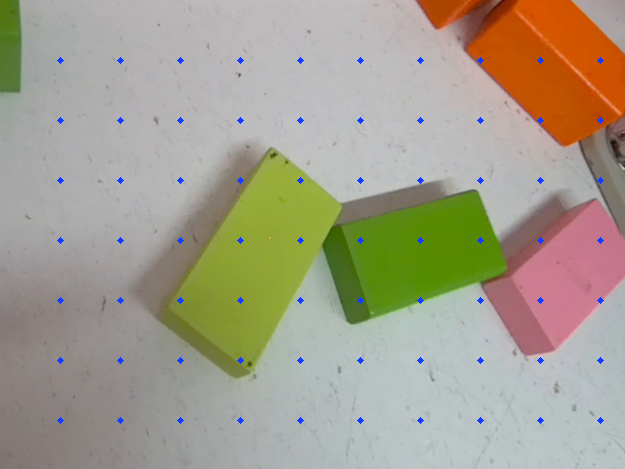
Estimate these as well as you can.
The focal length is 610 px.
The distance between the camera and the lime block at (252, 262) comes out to 17.7 cm.
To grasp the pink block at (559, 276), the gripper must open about 3.2 cm.
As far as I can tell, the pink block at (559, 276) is 21.7 cm from the camera.
